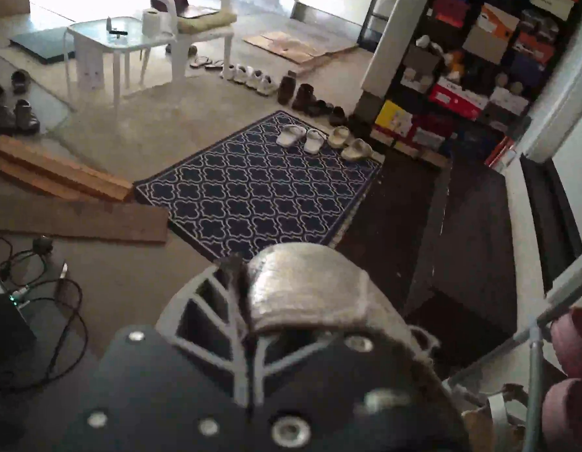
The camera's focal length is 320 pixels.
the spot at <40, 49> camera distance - 1.67 m
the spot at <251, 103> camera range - 2.00 m
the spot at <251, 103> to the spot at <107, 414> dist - 2.13 m
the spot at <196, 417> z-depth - 0.06 m
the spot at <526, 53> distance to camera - 1.38 m
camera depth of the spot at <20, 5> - 2.02 m
